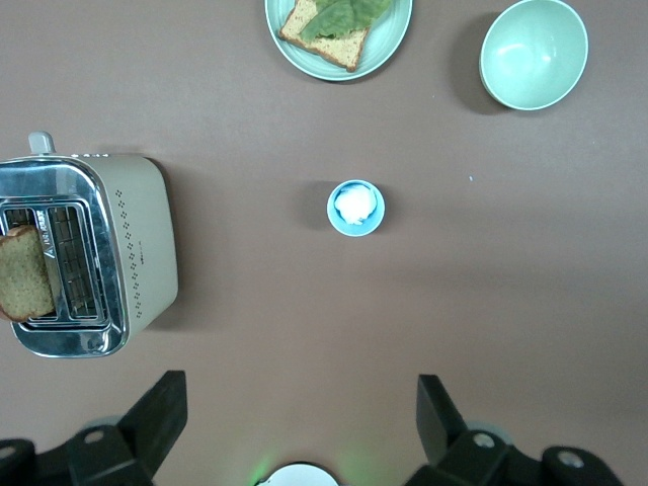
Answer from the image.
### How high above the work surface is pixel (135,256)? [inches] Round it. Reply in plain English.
Its height is 5 in.

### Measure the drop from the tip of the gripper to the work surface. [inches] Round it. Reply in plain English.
I'd estimate 18 in.

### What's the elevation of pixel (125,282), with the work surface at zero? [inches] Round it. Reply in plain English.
It's 6 in up.

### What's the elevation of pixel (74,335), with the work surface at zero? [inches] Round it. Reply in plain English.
It's 7 in up.

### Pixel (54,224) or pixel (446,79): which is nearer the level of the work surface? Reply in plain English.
Pixel (446,79) is lower.

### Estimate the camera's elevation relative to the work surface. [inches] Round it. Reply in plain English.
The camera is at 24 in.

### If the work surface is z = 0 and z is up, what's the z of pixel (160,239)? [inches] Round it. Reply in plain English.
Its height is 2 in.

